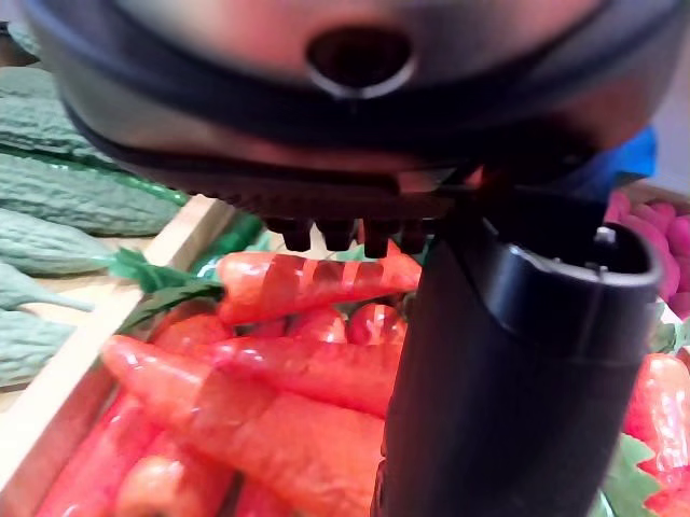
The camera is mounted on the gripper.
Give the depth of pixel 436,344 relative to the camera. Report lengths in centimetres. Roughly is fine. Approximately 6 centimetres.
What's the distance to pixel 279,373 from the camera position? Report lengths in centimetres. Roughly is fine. About 13 centimetres from the camera.
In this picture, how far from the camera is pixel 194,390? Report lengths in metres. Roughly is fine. About 0.12 metres from the camera.
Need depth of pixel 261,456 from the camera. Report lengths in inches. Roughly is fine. It's roughly 4 inches from the lens.
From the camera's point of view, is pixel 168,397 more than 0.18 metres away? No
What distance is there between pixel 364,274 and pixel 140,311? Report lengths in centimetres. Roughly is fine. Around 11 centimetres.
